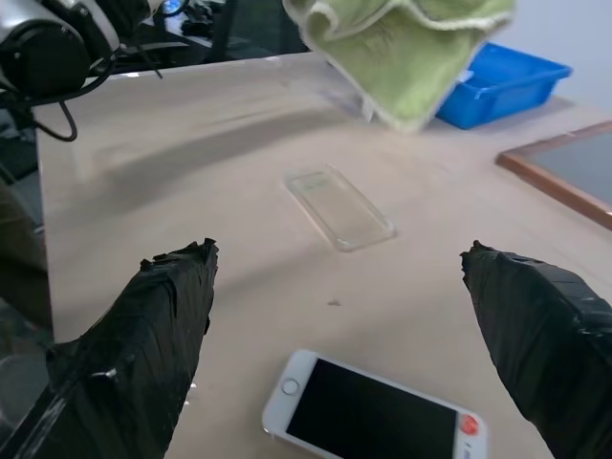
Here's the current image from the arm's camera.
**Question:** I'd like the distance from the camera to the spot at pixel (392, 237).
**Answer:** 34.0 centimetres.

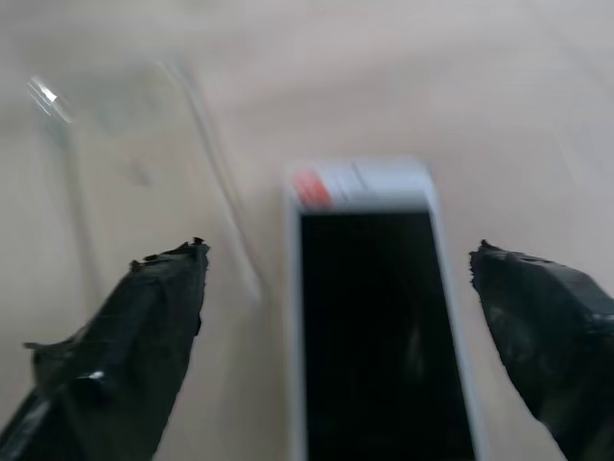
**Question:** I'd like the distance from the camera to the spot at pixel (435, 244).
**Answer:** 13.8 centimetres.

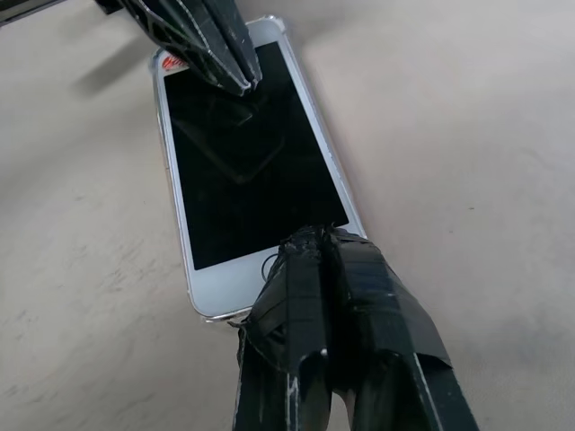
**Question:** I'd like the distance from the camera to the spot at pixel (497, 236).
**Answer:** 11.5 centimetres.

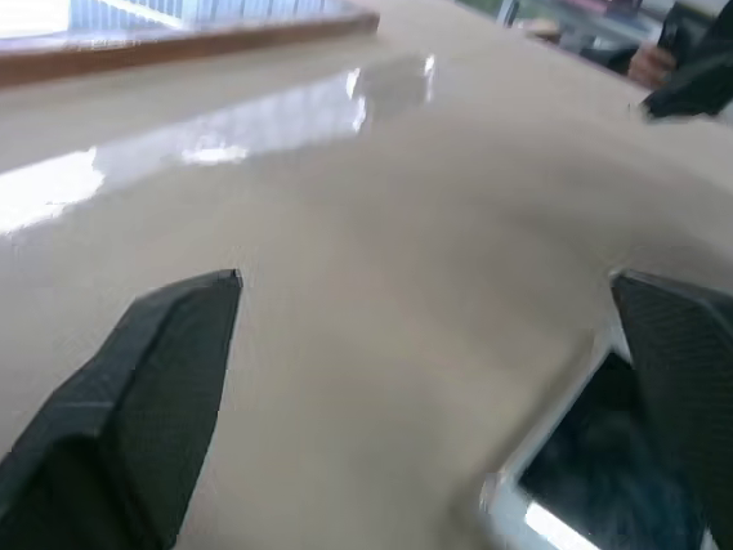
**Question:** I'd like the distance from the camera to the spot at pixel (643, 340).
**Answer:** 8.8 centimetres.

